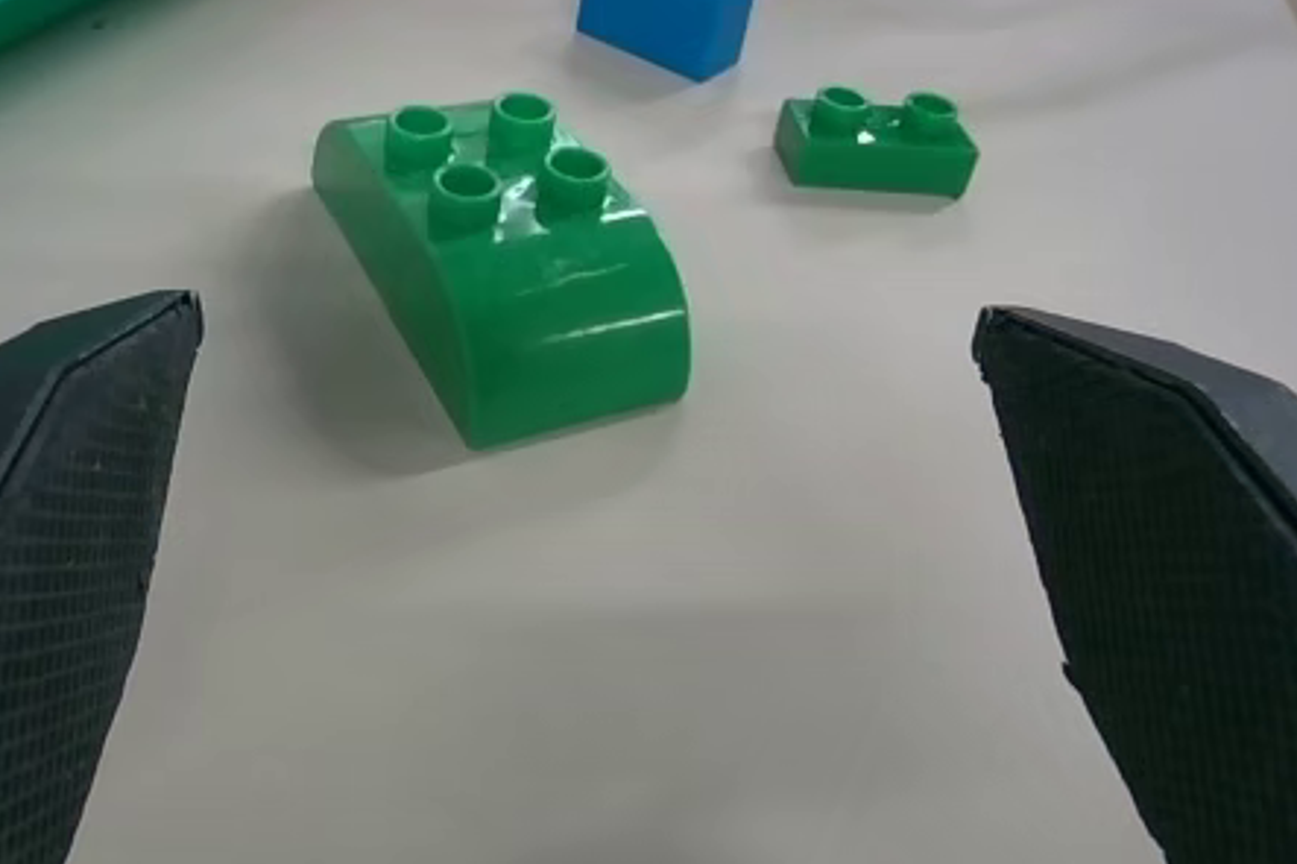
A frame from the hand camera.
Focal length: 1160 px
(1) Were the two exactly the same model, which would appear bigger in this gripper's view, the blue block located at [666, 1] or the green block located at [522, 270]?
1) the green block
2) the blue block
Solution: 1) the green block
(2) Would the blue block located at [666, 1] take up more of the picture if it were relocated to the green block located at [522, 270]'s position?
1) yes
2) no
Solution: 1) yes
